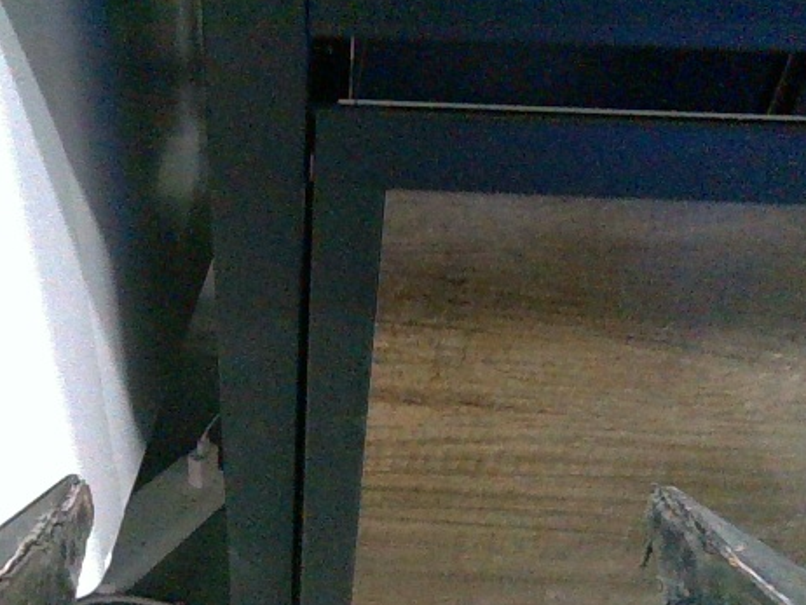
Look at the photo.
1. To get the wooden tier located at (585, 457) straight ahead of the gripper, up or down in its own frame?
down
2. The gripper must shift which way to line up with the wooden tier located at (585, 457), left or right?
right
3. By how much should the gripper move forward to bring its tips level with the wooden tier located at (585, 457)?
17 centimetres
